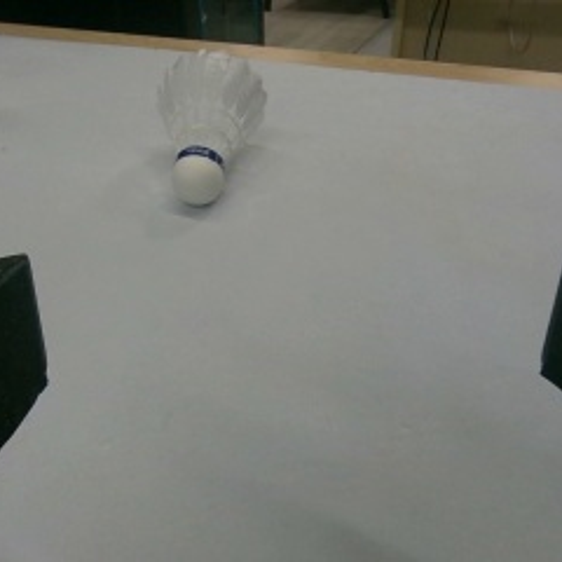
**I'm curious how wide the white plastic shuttlecock is. Reply in plain English.**
The white plastic shuttlecock is approximately 5.2 cm in width.

**depth of the white plastic shuttlecock
Reply in plain English.**
The white plastic shuttlecock is at a depth of 27.5 cm.

